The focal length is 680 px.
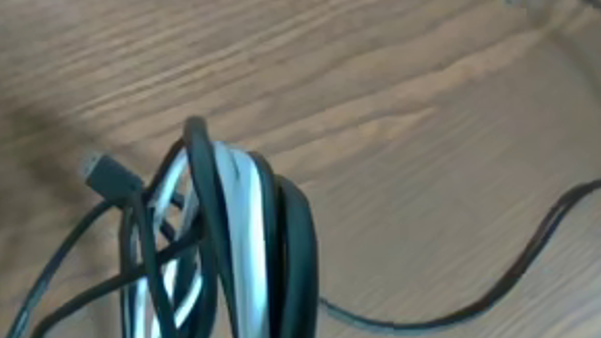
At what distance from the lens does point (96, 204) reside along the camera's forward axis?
330 mm

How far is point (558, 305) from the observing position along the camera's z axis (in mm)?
427

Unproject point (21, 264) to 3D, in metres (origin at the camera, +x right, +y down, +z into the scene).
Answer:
(-0.131, 0.045, 0.308)

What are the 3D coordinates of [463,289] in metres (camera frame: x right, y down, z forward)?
(0.096, 0.072, 0.402)

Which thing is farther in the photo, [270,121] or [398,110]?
[398,110]

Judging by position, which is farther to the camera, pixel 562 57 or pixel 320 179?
pixel 562 57

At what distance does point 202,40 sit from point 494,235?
0.21 metres

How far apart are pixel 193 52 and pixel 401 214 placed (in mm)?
151

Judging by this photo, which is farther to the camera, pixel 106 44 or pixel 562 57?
pixel 562 57

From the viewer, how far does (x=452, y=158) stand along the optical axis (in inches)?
16.79

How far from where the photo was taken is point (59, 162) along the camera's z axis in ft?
1.08

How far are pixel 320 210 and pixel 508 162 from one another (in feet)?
0.47

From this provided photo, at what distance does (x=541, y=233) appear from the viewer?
0.44 metres

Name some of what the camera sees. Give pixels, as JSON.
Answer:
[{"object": "cables", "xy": [278, 310]}]

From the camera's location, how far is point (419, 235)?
1.314ft

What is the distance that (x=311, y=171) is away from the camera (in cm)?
38.3

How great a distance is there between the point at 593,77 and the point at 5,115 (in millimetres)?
396

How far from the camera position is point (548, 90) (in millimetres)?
476
